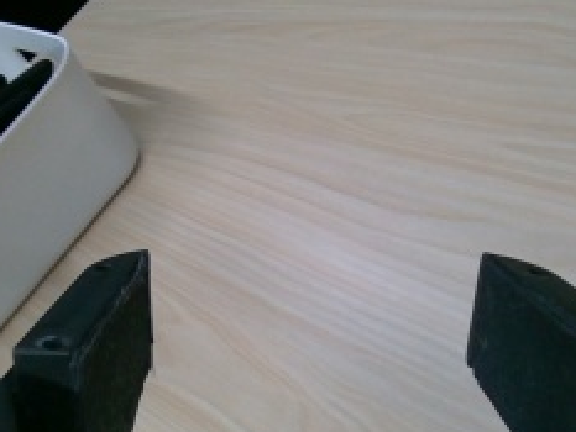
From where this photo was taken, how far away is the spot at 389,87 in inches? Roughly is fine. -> approximately 14 inches
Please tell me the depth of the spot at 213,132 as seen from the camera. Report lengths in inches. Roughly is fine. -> approximately 15 inches
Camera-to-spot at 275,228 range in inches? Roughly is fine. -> approximately 12 inches
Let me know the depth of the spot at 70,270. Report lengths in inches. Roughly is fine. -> approximately 14 inches
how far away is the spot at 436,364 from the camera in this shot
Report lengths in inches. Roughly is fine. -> approximately 9 inches
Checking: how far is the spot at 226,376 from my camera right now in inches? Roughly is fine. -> approximately 10 inches
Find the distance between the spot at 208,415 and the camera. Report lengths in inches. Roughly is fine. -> approximately 10 inches
